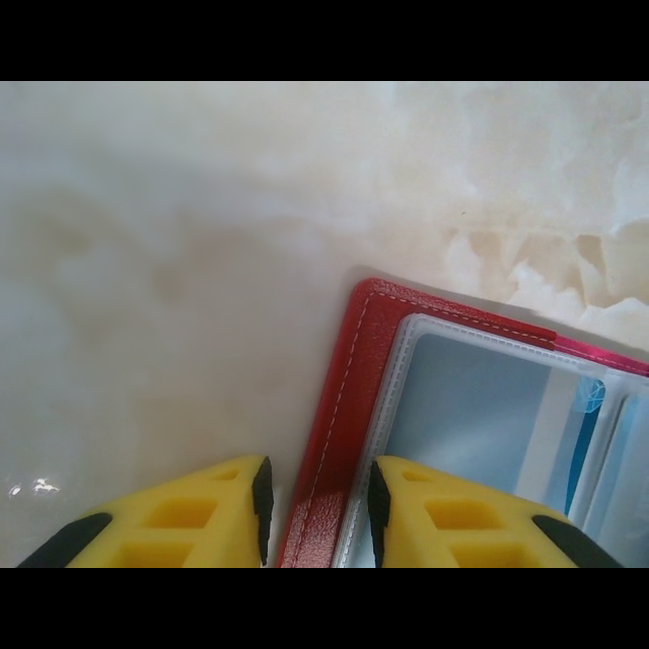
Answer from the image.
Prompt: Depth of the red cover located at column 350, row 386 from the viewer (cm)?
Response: 9.4

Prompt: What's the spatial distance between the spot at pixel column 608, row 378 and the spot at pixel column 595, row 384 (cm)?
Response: 0.5

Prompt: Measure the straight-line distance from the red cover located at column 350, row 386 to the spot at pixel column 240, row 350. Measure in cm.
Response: 2.7

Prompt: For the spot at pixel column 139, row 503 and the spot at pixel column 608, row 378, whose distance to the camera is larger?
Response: spot at pixel column 608, row 378

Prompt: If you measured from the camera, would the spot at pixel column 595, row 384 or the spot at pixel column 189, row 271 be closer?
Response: spot at pixel column 189, row 271

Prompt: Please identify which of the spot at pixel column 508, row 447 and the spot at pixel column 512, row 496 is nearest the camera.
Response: spot at pixel column 512, row 496

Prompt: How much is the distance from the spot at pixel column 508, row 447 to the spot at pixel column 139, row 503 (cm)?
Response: 9.0

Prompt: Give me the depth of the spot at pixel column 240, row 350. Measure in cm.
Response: 8.7

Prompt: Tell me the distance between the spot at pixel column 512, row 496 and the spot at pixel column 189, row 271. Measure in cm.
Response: 7.4

